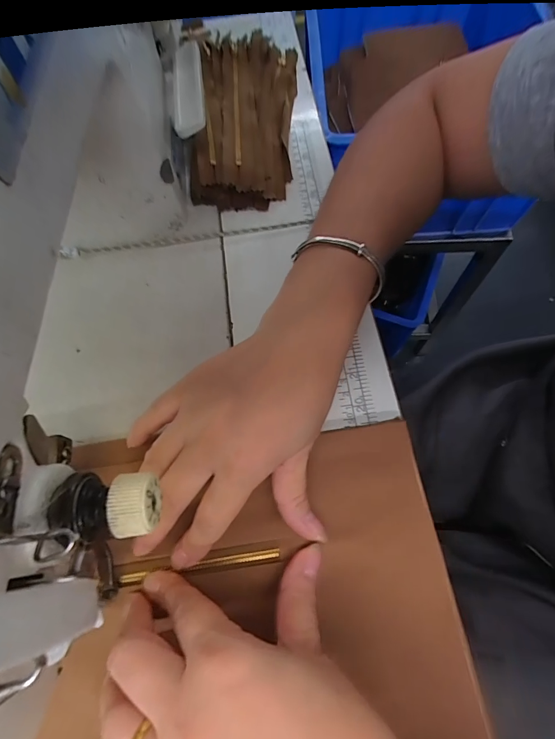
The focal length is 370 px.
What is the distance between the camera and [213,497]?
7.81 inches

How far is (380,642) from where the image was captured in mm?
209

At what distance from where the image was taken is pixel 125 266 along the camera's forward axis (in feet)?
1.04

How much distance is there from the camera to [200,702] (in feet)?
0.48

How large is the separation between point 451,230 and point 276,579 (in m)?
0.61

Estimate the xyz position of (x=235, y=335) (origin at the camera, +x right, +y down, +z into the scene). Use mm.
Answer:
(-33, -27, 294)

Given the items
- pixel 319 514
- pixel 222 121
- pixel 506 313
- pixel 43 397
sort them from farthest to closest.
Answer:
pixel 506 313
pixel 222 121
pixel 43 397
pixel 319 514

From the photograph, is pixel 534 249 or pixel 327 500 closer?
pixel 327 500

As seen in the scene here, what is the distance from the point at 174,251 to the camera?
1.050ft

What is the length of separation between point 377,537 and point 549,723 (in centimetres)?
19.3

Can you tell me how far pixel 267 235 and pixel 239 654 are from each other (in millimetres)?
292

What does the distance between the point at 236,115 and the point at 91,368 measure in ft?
0.88

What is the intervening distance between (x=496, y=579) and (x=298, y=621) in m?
0.21

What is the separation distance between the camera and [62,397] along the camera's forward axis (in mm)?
277

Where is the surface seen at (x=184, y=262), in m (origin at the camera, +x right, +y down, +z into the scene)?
(-0.079, -0.091, 0.317)

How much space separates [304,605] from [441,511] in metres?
0.28

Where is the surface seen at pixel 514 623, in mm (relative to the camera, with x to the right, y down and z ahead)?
(181, 194, 284)

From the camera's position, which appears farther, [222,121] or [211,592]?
[222,121]

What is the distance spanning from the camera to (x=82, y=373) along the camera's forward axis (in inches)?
11.16

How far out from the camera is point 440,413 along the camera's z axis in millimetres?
419

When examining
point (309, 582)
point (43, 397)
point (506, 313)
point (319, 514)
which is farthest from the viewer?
point (506, 313)

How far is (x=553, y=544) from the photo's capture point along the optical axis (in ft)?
1.05

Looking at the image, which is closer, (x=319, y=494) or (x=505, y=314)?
(x=319, y=494)
